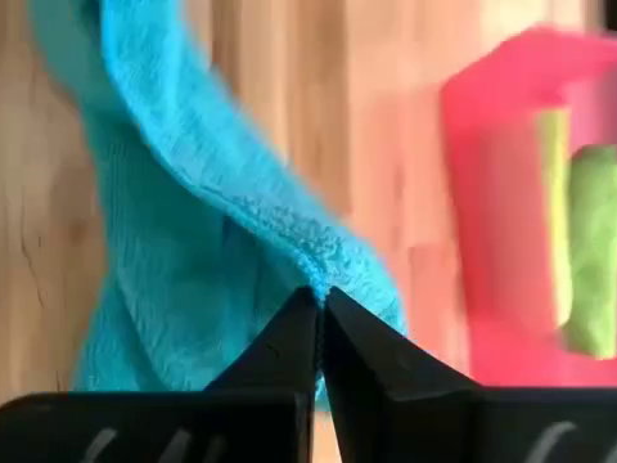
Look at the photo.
Q: If I'm looking through this camera, how far away is the surface at (x=422, y=300)? Reply in plain English.
A: 29 cm from the camera.
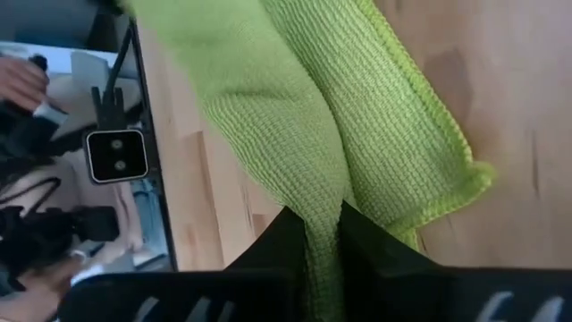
Q: If I'm looking through this camera, how far away is the surface at (x=241, y=26)? Reply in plain English.
A: 12 cm from the camera.
